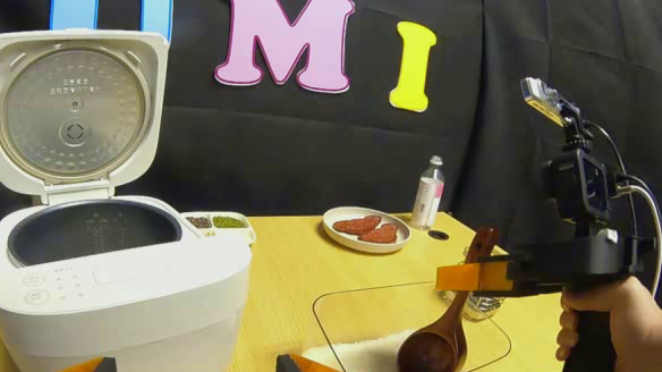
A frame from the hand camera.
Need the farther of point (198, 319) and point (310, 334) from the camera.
Point (310, 334)

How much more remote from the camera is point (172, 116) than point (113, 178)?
30.5 cm

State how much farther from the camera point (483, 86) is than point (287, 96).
27.0 cm

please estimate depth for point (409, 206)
109.5 cm

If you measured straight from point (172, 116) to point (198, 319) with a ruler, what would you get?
62.3 cm

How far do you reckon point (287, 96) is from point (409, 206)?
52.2 cm

